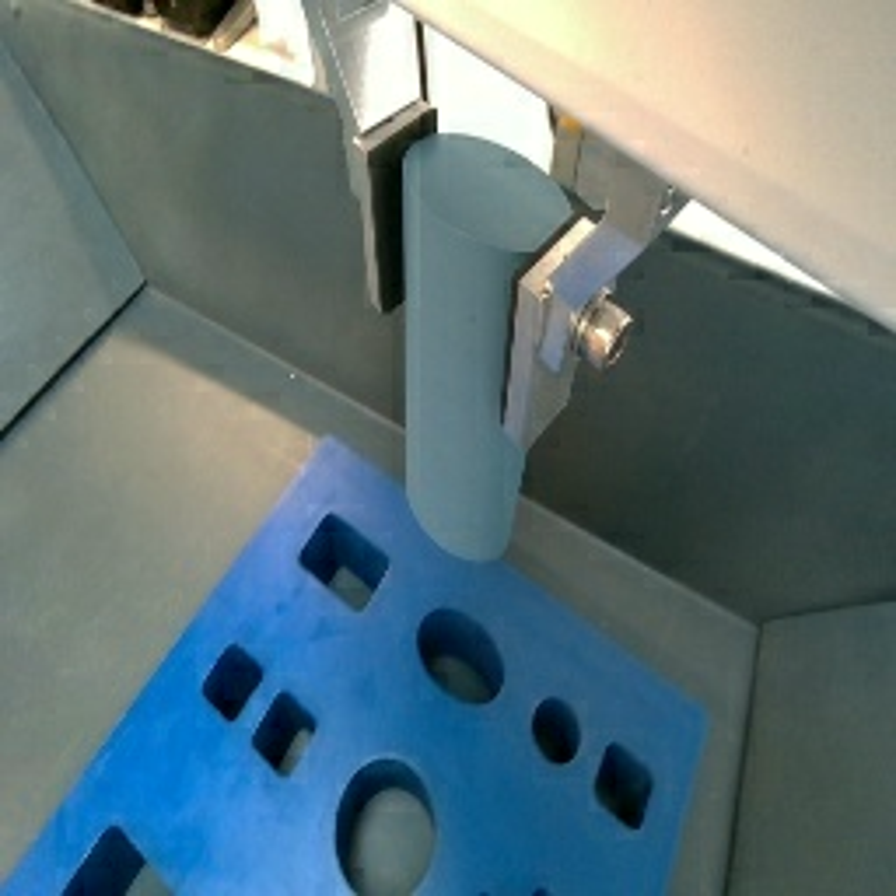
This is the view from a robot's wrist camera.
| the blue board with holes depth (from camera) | 26.4 centimetres. |
